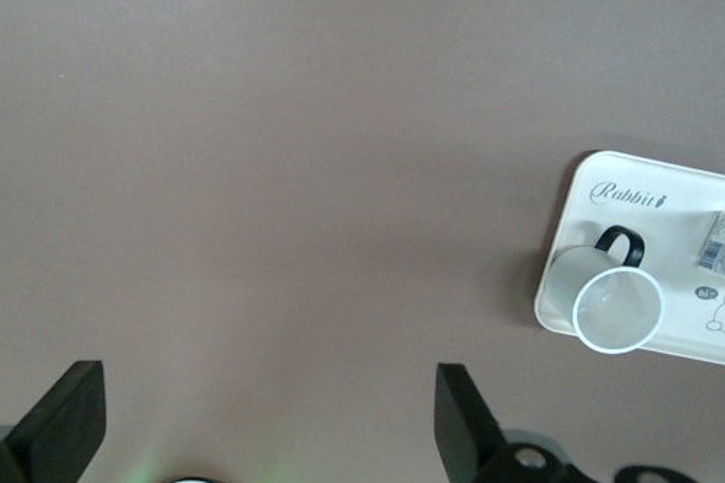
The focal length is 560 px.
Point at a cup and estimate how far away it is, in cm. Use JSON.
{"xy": [611, 299], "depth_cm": 64.4}
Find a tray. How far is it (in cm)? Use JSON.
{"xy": [672, 203], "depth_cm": 63.8}
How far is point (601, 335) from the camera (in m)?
0.596
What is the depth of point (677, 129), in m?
0.623
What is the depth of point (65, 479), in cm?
13.0
